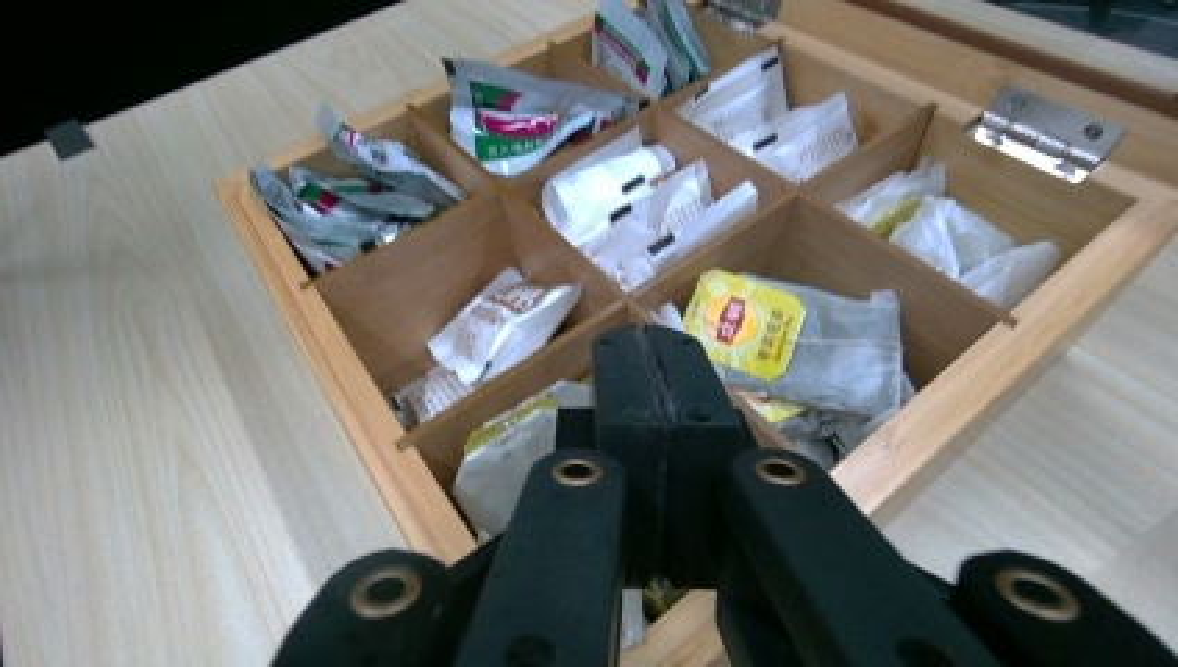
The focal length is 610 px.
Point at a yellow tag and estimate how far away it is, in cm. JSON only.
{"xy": [743, 318], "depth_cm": 17.6}
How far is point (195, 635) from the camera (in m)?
0.197
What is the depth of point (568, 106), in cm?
23.4
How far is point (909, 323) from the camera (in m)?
0.177
